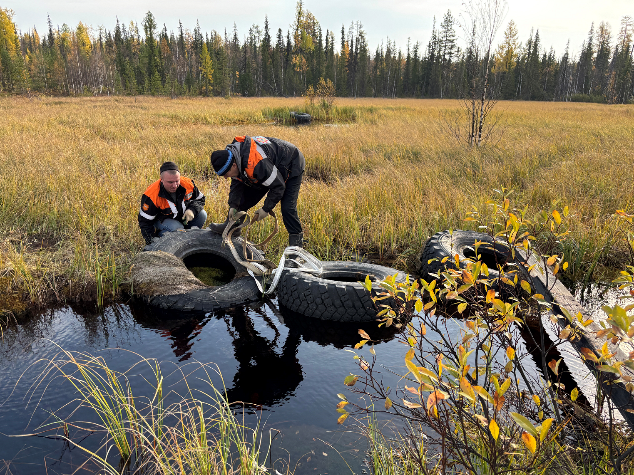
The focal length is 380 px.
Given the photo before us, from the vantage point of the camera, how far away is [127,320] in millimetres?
3469

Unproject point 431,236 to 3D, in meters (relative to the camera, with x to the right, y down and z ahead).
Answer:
(1.48, -0.02, 4.90)

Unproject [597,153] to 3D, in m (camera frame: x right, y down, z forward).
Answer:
(5.95, -1.78, 8.12)

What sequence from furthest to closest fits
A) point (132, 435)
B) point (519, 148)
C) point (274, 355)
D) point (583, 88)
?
point (583, 88), point (519, 148), point (274, 355), point (132, 435)

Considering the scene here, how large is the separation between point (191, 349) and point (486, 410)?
2.42 metres

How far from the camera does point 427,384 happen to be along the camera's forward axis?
106cm

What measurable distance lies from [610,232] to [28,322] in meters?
6.32

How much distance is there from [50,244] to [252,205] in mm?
2673

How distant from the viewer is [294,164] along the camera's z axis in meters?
4.37

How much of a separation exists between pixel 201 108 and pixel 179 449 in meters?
21.1

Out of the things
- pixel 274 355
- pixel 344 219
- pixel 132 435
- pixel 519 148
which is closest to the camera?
pixel 132 435

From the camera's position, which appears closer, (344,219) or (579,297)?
(579,297)

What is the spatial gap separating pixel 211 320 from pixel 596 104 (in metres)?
41.5

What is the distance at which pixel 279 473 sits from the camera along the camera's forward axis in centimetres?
190

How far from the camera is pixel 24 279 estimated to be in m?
3.59

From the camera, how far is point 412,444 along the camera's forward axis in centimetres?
205

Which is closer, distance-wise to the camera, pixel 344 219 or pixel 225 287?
pixel 225 287

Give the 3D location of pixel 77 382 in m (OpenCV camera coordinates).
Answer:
(-1.67, 1.01, 2.59)

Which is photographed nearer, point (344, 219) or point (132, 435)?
point (132, 435)

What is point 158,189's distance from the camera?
14.7 ft

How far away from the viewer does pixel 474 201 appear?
565 centimetres

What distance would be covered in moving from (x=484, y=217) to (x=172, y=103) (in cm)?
2619

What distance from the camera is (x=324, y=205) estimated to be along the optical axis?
559cm
